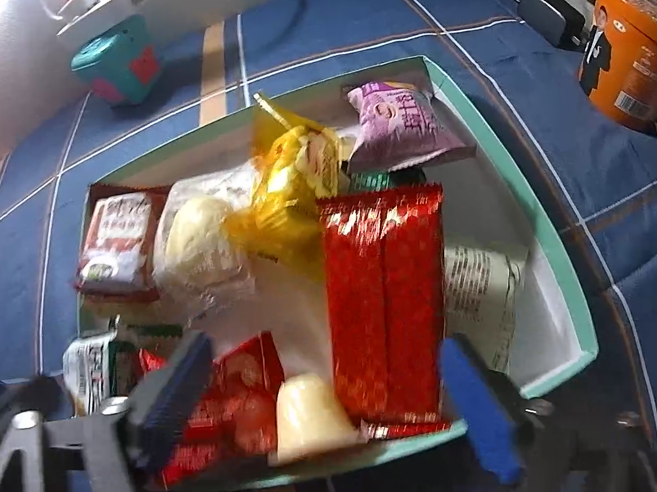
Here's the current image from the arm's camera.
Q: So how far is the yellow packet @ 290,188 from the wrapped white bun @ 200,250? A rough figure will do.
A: ~56mm.
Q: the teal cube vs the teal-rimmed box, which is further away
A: The teal cube.
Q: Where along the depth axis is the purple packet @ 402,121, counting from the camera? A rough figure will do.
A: ~171mm.
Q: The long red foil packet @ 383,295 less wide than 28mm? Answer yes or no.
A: No.
